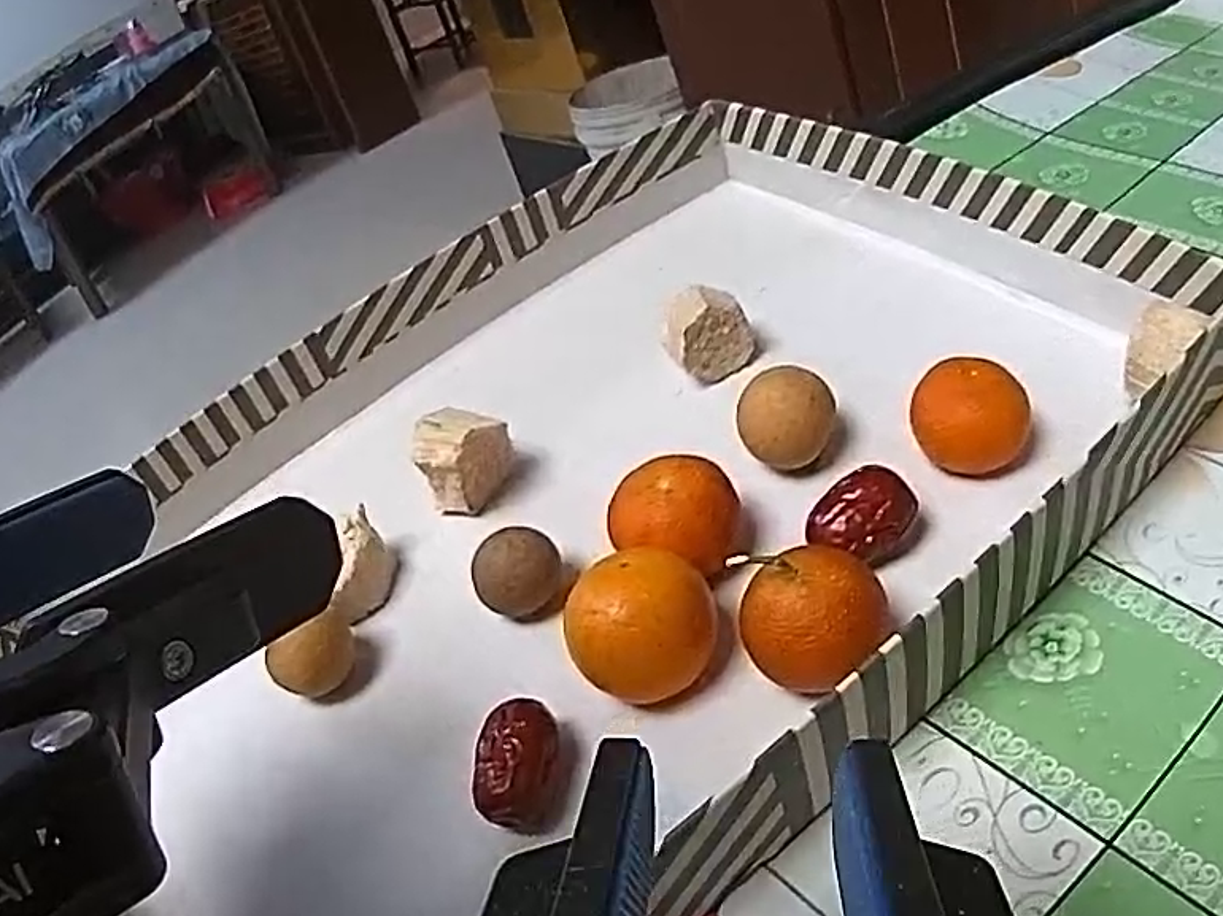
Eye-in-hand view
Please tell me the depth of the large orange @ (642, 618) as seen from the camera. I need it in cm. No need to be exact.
20 cm
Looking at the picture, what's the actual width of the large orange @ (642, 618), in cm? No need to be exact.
3 cm
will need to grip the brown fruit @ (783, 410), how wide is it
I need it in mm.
26 mm
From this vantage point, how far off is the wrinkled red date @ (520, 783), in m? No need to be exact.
0.20 m
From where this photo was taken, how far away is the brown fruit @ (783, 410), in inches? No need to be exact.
10 in
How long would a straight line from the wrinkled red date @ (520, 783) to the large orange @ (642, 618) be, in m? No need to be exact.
0.04 m
